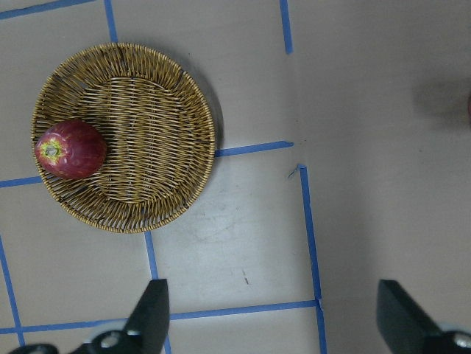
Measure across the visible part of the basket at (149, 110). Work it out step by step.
Real span ≈ 25.0 cm
Edge pixels: (123, 43), (123, 231)
Span in pixels = 231 - 43 = 188 px
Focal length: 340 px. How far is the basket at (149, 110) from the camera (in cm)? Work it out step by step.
Depth = focal length * real span / span in pixels = 340 * 25.0 / 188 = 45.2 cm
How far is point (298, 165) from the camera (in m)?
0.481
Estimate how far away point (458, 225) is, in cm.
47.4
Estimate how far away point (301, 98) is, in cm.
47.0
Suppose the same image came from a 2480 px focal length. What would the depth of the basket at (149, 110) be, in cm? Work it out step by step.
Depth = focal length * real span / span in pixels = 2480 * 25.0 / 188 = 329.8 cm
